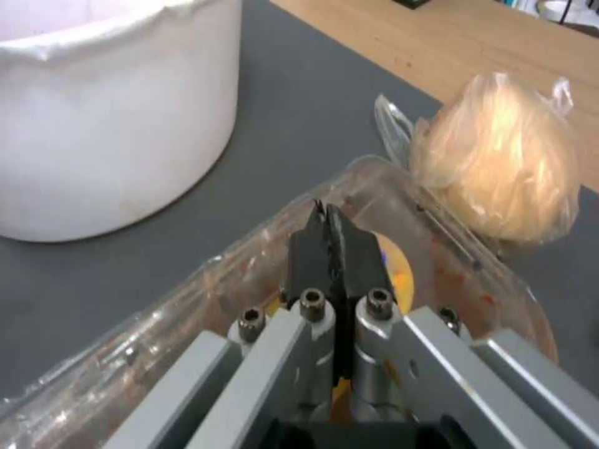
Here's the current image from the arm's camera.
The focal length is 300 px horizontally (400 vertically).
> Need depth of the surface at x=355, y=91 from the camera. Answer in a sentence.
The camera is separated from the surface at x=355, y=91 by 27.4 cm.
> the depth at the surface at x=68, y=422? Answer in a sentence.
The surface at x=68, y=422 lies at roughly 13.3 cm from the camera.
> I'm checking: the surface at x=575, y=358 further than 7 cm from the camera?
yes
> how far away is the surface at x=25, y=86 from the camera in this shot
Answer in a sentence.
The surface at x=25, y=86 lies at roughly 11.4 cm from the camera.
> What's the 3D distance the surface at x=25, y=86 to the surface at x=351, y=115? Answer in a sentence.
The vector from the surface at x=25, y=86 to the surface at x=351, y=115 has a length of 20.5 cm.
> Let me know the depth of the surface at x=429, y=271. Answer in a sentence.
Along the camera's viewing axis, the surface at x=429, y=271 is 17.2 cm out.
